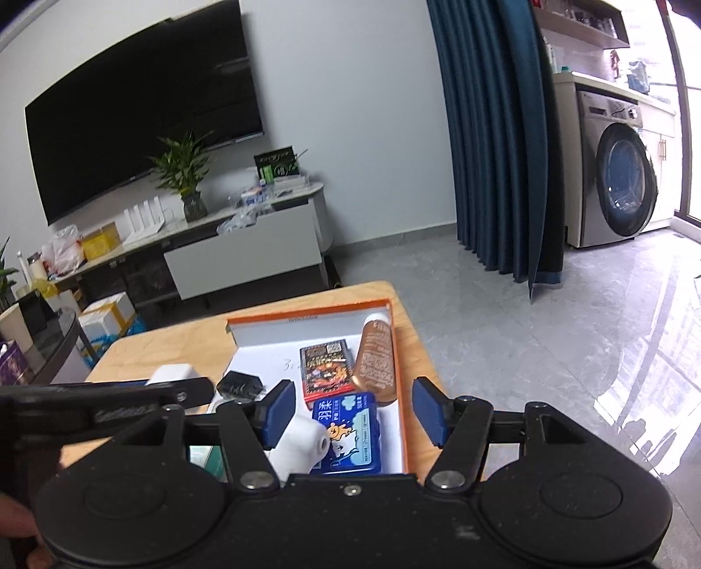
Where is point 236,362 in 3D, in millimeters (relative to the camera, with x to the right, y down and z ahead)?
(-157, 75, 420)

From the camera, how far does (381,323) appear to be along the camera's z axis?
0.388 metres

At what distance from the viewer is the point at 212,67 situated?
1.106m

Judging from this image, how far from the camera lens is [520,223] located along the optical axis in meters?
1.086

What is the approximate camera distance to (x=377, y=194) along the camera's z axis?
5.306 ft

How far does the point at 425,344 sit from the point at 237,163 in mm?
1218

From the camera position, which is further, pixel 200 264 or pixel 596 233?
pixel 596 233

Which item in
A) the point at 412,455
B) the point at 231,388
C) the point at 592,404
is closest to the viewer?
the point at 412,455

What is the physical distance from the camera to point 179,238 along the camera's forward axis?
3.960 feet

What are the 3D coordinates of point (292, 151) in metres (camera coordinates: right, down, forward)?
(-0.272, -0.707, 1.349)

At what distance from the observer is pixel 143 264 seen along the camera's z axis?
1.266 meters

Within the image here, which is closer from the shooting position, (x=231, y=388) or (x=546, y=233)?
(x=231, y=388)

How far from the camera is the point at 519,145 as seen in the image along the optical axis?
950 mm

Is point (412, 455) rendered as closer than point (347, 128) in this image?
Yes

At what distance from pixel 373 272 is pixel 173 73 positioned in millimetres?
1417

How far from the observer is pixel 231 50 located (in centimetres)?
108.2

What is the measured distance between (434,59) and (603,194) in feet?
3.437

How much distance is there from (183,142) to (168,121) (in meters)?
0.192

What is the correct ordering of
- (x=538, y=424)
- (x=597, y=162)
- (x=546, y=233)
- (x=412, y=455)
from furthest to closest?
1. (x=597, y=162)
2. (x=546, y=233)
3. (x=412, y=455)
4. (x=538, y=424)

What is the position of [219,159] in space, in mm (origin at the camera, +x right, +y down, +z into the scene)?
(-654, -732, 1400)

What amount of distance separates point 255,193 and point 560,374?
129.4cm

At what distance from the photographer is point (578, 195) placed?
1.246 m

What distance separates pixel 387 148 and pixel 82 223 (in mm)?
1751
